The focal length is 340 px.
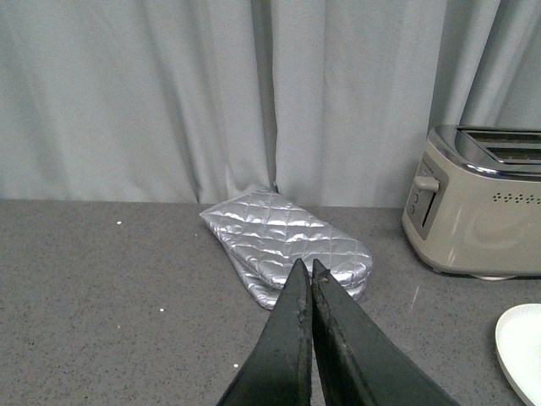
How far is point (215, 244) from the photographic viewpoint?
0.559m

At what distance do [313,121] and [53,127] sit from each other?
447 millimetres

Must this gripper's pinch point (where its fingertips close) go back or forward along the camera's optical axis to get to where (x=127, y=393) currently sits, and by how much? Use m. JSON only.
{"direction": "forward", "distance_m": 0.245}

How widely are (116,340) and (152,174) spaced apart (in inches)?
12.74

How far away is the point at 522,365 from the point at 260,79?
0.517m

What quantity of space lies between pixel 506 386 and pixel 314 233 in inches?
11.60

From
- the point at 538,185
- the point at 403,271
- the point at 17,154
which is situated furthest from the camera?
the point at 17,154

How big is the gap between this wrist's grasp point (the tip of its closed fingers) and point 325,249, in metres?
0.395

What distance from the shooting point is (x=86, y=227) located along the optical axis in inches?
23.06

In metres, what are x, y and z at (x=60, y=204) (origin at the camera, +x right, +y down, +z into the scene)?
(-0.405, -0.007, 0.646)

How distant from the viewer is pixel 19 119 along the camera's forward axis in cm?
57.5

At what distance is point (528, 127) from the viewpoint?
589mm

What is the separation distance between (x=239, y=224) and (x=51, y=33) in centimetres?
40.3

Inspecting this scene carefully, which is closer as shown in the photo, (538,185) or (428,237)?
(538,185)

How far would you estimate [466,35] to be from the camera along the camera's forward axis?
50.1 cm

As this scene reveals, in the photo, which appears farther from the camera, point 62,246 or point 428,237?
point 62,246

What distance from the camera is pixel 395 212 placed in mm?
657

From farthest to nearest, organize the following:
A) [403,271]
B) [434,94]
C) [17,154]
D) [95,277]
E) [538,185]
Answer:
[17,154], [434,94], [403,271], [95,277], [538,185]

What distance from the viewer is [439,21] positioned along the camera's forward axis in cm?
48.1

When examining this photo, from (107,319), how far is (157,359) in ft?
0.312

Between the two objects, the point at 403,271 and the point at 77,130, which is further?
the point at 77,130

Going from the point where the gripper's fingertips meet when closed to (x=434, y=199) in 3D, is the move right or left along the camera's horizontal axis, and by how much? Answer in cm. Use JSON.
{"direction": "right", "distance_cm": 22.3}

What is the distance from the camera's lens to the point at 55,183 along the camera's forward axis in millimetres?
647

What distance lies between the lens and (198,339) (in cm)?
40.5

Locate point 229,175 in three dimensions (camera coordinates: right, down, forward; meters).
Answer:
(-0.077, -0.061, 0.639)

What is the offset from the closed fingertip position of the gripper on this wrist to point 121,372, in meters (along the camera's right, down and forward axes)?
(-0.173, 0.162, 0.264)

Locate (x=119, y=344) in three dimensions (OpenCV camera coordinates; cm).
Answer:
(-17.8, 16.1, 39.5)
